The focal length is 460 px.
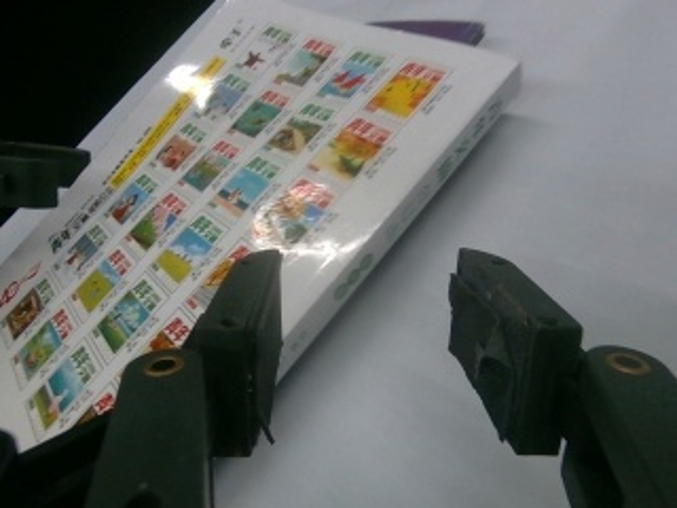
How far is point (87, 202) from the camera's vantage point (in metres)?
0.249

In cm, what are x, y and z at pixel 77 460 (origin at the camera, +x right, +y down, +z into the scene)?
(-3.6, 2.8, 6.1)

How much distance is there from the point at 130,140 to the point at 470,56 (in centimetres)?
18.7

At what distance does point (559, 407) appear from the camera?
0.225 ft

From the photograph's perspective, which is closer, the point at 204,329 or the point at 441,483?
the point at 204,329

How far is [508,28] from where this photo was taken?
231 mm

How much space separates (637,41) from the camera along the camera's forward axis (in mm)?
188

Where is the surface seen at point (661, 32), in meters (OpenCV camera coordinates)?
(0.128, -0.088, 0.185)

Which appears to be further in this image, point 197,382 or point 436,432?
point 436,432

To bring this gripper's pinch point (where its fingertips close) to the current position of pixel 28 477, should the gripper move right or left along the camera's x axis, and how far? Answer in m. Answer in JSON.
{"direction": "left", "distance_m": 0.045}

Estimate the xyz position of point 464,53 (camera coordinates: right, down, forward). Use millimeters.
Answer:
(52, -82, 190)

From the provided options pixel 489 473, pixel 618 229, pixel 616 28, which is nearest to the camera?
pixel 489 473

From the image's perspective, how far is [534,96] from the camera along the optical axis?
19.8 cm

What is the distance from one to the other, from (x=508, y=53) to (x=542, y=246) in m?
0.113

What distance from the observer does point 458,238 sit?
0.174 metres

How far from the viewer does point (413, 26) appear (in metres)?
0.244

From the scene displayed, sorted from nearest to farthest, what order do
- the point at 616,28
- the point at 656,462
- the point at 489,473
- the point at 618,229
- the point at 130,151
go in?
1. the point at 656,462
2. the point at 489,473
3. the point at 618,229
4. the point at 616,28
5. the point at 130,151

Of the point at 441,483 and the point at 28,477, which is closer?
the point at 28,477

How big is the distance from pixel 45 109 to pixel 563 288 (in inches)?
38.76

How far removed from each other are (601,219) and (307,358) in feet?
0.370

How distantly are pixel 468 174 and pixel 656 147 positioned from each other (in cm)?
6.4

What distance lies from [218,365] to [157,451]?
1.8 cm

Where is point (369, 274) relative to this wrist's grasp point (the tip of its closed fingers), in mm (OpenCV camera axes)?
(6, 1, 64)

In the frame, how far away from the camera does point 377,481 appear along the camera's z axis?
0.453 feet

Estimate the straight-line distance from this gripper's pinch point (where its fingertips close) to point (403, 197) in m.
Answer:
0.068

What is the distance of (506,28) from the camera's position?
23.3 cm

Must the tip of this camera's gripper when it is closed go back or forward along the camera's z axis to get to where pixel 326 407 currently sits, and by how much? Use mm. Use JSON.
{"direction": "forward", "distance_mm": 47}
